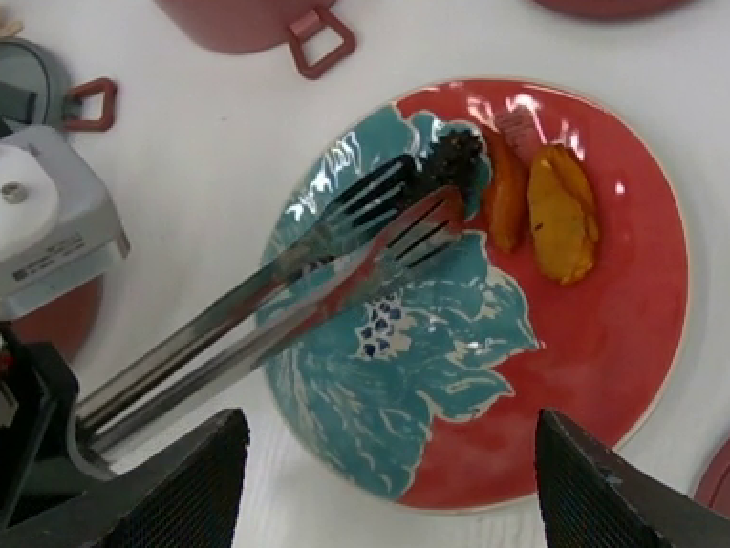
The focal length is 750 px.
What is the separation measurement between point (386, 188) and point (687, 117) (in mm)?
150

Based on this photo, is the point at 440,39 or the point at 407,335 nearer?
the point at 407,335

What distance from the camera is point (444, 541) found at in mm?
341

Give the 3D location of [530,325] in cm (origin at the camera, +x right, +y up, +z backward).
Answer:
(7.8, -2.4, -34.7)

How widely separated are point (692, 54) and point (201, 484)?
0.35 metres

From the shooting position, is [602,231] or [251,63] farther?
[251,63]

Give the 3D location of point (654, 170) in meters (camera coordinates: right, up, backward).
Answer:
(0.129, 0.046, -0.330)

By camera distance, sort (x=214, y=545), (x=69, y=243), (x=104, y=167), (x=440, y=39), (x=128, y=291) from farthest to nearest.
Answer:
(x=104, y=167)
(x=128, y=291)
(x=440, y=39)
(x=69, y=243)
(x=214, y=545)

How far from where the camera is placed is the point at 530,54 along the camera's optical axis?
405mm

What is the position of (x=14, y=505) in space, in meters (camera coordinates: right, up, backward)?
(-0.108, -0.071, -0.231)

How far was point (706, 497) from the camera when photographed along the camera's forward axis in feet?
0.97

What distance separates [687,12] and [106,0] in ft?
1.30

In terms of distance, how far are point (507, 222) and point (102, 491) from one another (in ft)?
0.92

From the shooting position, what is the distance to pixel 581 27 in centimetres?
39.8

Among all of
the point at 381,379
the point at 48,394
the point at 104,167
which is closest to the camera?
the point at 48,394

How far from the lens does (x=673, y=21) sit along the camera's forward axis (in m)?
0.38

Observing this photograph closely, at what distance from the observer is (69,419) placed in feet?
0.77

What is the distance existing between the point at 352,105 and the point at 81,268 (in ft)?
0.86

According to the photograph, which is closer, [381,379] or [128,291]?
[381,379]

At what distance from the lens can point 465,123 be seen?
0.39 metres

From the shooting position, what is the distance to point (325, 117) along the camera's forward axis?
446 millimetres

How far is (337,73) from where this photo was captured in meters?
0.45

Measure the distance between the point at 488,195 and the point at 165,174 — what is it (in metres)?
0.22
